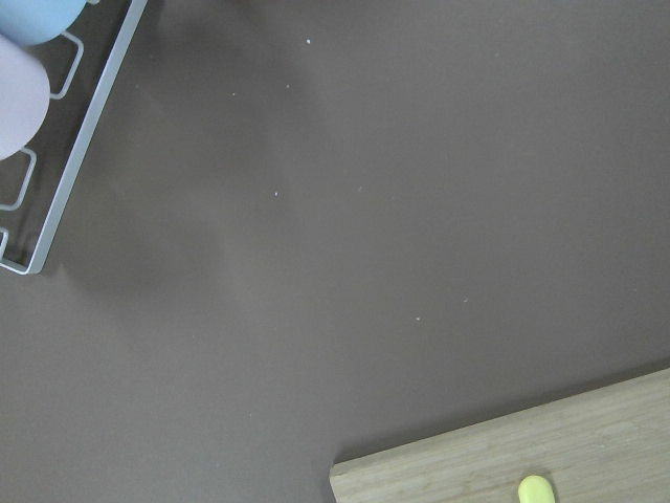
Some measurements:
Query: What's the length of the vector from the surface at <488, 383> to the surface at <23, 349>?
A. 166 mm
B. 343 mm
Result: B.
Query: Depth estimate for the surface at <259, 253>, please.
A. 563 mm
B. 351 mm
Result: B.
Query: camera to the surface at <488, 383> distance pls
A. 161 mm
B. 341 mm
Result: B.
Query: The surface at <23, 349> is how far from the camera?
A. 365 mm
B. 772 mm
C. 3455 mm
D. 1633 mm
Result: A.
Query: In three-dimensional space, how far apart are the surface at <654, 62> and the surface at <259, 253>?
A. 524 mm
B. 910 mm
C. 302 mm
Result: C.
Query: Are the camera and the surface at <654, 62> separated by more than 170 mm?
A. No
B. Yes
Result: B.
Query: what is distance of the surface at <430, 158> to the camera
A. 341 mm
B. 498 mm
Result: A.
